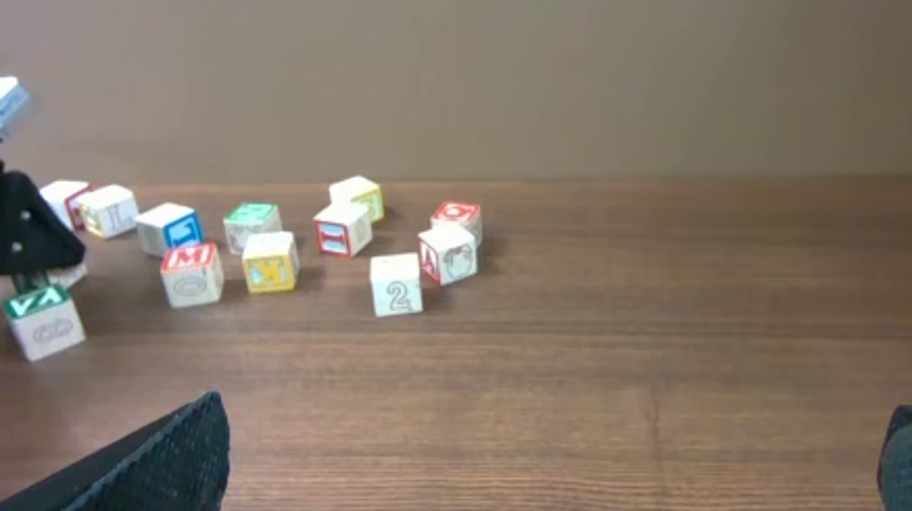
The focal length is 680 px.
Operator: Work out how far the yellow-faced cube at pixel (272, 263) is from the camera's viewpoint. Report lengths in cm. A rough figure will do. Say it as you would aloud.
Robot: forty-six centimetres
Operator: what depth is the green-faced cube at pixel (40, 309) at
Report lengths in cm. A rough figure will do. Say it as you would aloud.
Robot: thirty-nine centimetres
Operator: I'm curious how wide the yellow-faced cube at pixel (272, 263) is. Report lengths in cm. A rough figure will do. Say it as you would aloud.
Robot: four centimetres
